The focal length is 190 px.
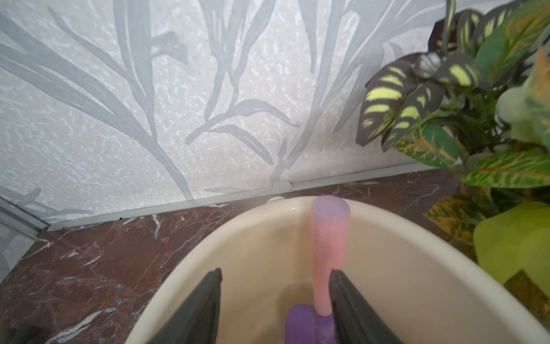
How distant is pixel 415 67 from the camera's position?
0.134 m

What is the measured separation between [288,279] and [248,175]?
0.262m

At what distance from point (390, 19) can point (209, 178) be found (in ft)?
1.308

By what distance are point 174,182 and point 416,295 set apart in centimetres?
43.5

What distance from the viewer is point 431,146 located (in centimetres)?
15.1

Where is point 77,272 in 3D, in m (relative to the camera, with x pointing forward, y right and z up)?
(0.358, -0.366, -0.177)

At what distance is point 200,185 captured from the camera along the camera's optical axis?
0.434 metres

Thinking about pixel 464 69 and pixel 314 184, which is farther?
pixel 314 184

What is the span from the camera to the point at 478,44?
0.517 feet

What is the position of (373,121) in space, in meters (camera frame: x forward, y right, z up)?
(0.134, 0.069, 0.032)

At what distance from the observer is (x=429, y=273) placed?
114 mm

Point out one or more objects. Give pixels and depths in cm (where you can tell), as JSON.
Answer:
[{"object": "cream bucket", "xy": [237, 238], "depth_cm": 14.8}, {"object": "purple scoop", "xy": [300, 324]}]

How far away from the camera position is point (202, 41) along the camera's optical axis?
262 millimetres

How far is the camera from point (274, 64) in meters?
0.286

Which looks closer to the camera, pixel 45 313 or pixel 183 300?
pixel 183 300

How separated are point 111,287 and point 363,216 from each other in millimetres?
421

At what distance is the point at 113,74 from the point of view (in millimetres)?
280

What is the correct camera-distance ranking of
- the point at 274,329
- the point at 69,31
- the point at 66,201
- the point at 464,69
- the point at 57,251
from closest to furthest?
the point at 464,69 → the point at 274,329 → the point at 69,31 → the point at 57,251 → the point at 66,201
